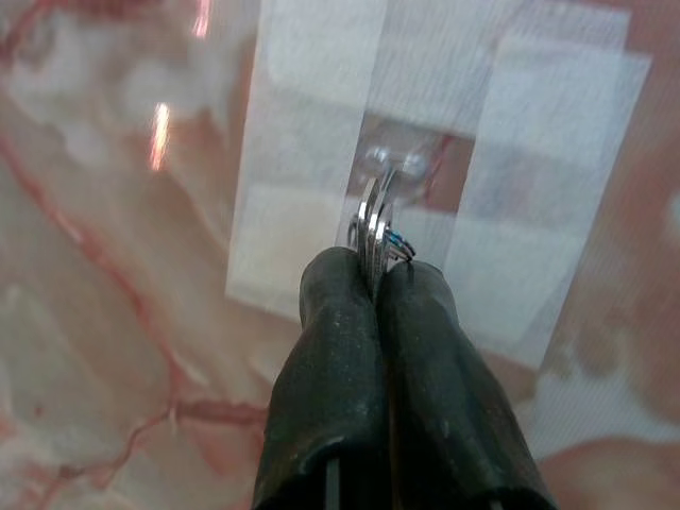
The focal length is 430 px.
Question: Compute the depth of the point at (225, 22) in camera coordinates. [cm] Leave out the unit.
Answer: 12.1

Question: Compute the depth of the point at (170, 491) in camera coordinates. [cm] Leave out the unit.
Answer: 19.2

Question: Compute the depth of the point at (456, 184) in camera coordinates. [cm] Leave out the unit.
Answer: 11.8

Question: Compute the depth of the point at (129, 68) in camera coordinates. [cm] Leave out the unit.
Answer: 13.3

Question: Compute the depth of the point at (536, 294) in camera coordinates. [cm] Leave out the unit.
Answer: 12.3

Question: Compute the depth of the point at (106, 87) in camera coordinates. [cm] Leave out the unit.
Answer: 13.7

